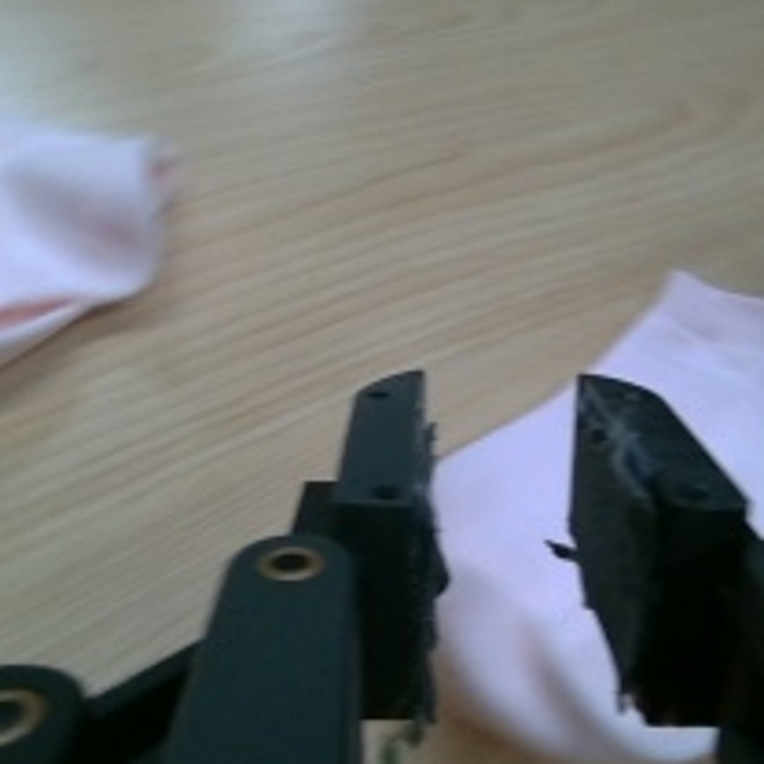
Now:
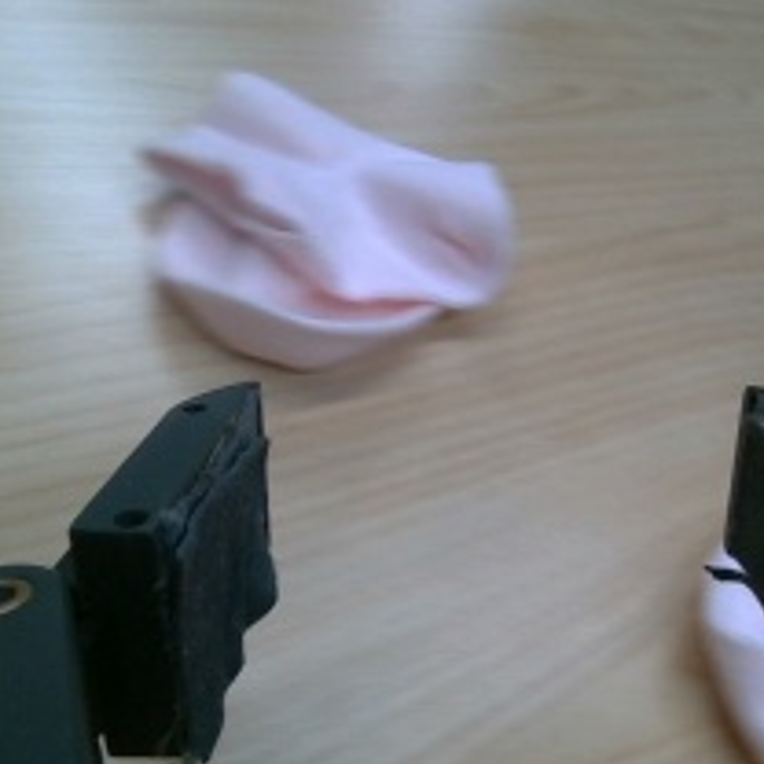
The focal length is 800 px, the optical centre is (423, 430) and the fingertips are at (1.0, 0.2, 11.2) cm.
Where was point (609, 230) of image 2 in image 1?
[326, 183]
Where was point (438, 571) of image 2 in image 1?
[55, 595]
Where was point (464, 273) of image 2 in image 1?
[117, 262]
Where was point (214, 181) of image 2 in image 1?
out of view
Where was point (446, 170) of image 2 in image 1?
[96, 153]
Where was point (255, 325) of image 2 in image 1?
out of view
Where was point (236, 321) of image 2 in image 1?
out of view
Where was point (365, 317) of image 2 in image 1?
out of view
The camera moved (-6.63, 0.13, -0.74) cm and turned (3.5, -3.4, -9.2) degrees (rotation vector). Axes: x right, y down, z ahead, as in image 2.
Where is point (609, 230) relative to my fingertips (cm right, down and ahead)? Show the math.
In image 1: (326, 183)
Lens distortion: small
With the camera's turn undone = (326, 183) rotated by (-3.5, 3.4, 9.2) degrees = (411, 228)
Disparity in x = 411 - 609 = -198 px
Pixels from centre = 411 - 423 = -12 px
Depth = (focal length × move right - pixels from centre × move ahead) / disparity = (800 × (-6.63) - (-12) × (-0.74)) / (-198) = (-5304 - 8.88) / (-198) = -5312.88 / (-198) = 26.8 cm
Right of the camera = (x - centre x) × depth / focal length = (609 - 423) × 26.8 / 800 = 6.2 cm
Down from the camera = (y - centre y) × depth / focal length = (230 - 430) × 26.8 / 800 = -6.7 cm
From the fingertips = (right, down, depth) - fingertips = (6.2, -6.7, 26.8) - (1.0, 0.2, 11.2) = (5.2, -6.9, 15.6) cm
Between the fingers? no
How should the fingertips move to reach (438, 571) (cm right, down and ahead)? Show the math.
In image 1: (55, 595)
Lens distortion: small
With the camera's turn undone = (55, 595) rotated by (-3.5, 3.4, 9.2) degrees = (82, 585)
Disparity in x = 82 - 438 = -356 px
Pixels from centre = 82 - 423 = -341 px
Depth = (focal length × move right - pixels from centre × move ahead) / disparity = (800 × (-6.63) - (-341) × (-0.74)) / (-356) = (-5304 - 252.34) / (-356) = -5556.34 / (-356) = 15.6 cm
Right of the camera = (x - centre x) × depth / focal length = (438 - 423) × 15.6 / 800 = 0.3 cm
Down from the camera = (y - centre y) × depth / focal length = (571 - 430) × 15.6 / 800 = 2.7 cm
From the fingertips = (right, down, depth) - fingertips = (0.3, 2.7, 15.6) - (1.0, 0.2, 11.2) = (-0.7, 2.5, 4.4) cm
Between the fingers? no
